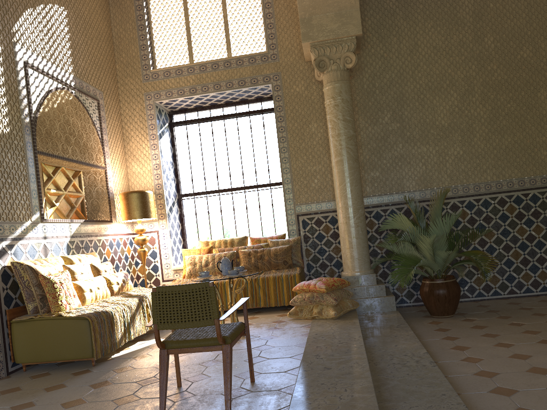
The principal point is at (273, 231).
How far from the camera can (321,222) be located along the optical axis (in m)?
10.7

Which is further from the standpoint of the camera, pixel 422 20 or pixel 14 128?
pixel 422 20

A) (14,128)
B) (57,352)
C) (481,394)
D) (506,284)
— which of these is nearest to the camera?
(481,394)

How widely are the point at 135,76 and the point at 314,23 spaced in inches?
176

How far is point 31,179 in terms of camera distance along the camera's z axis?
7.66m

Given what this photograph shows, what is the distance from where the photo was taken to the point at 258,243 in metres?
10.7

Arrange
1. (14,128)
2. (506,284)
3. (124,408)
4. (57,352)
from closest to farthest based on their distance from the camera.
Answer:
(124,408) → (57,352) → (14,128) → (506,284)

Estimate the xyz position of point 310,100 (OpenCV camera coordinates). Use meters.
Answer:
(0.84, -2.96, 10.68)

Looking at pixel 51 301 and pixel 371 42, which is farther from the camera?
pixel 371 42

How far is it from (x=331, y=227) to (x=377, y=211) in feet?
3.55

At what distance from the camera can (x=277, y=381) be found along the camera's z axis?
5.09m

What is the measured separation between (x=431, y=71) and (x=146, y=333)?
8.06m

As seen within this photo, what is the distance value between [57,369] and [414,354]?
496 cm

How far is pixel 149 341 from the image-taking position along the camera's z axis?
791 centimetres

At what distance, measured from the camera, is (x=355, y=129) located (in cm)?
984

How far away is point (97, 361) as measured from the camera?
6.94m

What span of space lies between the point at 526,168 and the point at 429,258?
331 centimetres

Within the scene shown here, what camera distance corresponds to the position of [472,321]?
843cm

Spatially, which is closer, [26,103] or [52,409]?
[52,409]

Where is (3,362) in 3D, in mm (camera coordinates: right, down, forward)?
(-3768, 1826, 6600)

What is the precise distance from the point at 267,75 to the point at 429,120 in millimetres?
3762

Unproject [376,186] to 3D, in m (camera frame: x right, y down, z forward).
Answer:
(2.30, -1.01, 10.52)

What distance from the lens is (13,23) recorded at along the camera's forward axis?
7646 mm
